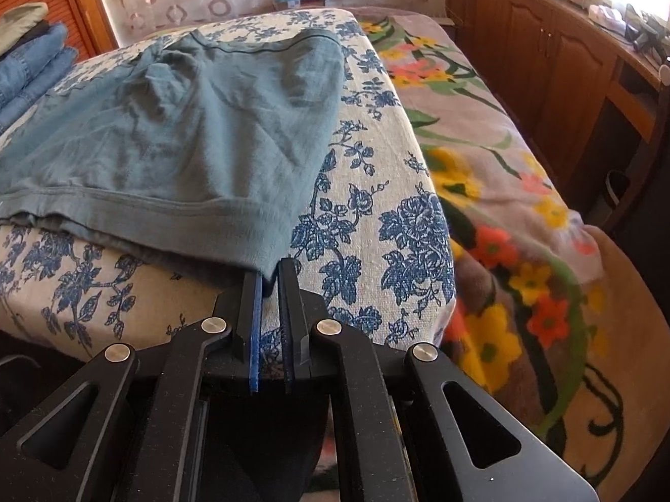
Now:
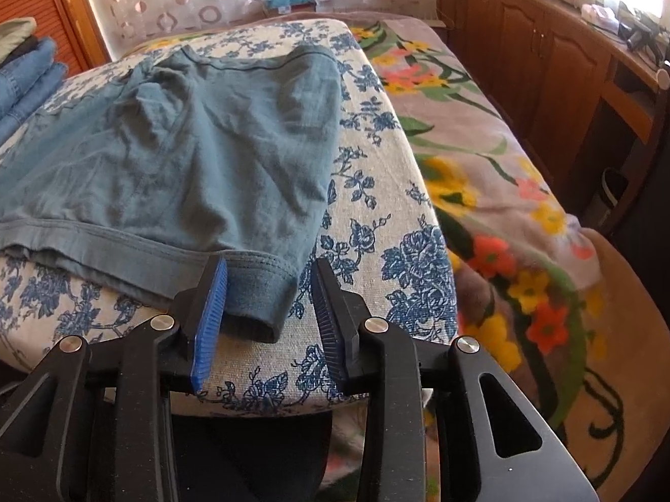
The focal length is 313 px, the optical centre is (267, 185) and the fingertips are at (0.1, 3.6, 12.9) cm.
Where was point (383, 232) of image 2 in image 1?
[381, 197]
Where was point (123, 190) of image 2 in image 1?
[129, 158]
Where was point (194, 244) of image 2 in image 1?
[192, 198]
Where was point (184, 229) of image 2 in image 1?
[185, 187]
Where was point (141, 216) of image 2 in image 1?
[145, 180]
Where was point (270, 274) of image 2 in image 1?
[266, 224]
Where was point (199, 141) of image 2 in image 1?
[204, 112]
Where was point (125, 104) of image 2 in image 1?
[134, 83]
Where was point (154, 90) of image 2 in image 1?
[163, 70]
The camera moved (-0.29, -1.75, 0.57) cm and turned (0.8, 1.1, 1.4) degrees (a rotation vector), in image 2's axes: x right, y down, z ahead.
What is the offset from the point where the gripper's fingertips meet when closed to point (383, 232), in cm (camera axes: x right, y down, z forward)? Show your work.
Match in image 1: (381, 197)
Lens distortion: too large to triangulate
Depth ≈ 15.4 cm
Right of the camera ≈ 6.1 cm
Down from the camera ≈ 2.5 cm
From the fingertips = (right, down, depth) − fingertips = (6.1, 2.5, 15.4) − (0.1, 3.6, 12.9) = (6.0, -1.1, 2.5) cm
Would closing now pinch that exact spot? no
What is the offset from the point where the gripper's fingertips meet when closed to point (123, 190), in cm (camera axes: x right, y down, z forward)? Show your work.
Match in image 1: (129, 158)
Lens distortion: too large to triangulate
Depth ≈ 20.7 cm
Right of the camera ≈ -10.3 cm
Down from the camera ≈ 0.4 cm
From the fingertips = (right, down, depth) − fingertips = (-10.3, 0.4, 20.7) − (0.1, 3.6, 12.9) = (-10.4, -3.2, 7.8) cm
Would closing now pinch that exact spot? no
